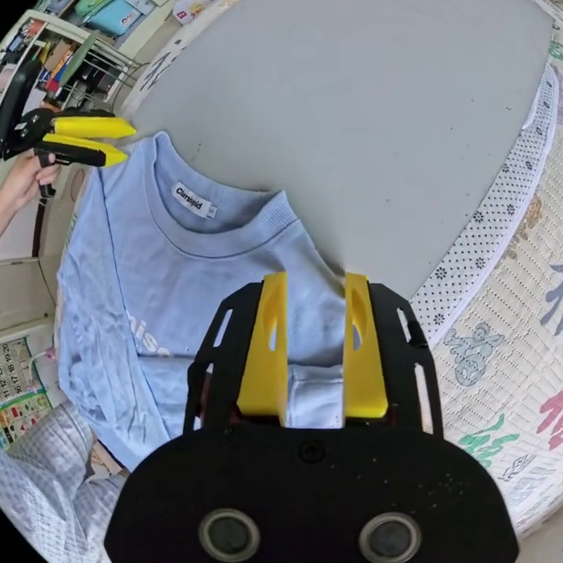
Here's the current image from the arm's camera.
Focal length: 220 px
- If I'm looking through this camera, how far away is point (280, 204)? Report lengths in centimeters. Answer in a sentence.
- The depth is 19.6 cm.
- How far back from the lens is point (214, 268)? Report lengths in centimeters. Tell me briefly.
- Roughly 22.8 cm from the viewpoint.
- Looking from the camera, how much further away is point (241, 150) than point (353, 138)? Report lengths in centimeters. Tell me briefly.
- Around 3.5 cm deeper.
